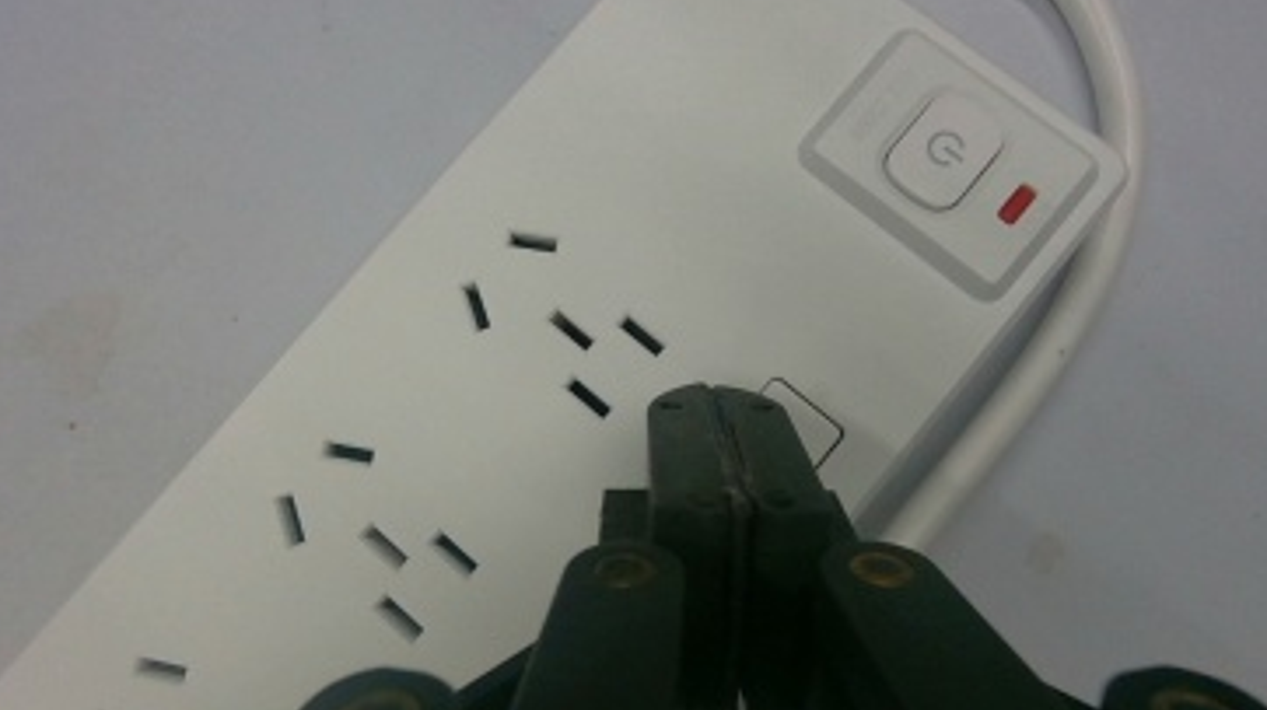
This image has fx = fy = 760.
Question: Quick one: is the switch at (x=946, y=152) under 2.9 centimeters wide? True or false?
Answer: True

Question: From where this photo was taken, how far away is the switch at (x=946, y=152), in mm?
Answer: About 117 millimeters

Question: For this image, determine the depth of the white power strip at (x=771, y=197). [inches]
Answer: About 4.7 inches

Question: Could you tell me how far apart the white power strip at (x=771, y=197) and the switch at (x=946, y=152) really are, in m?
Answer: About 0.027 meters

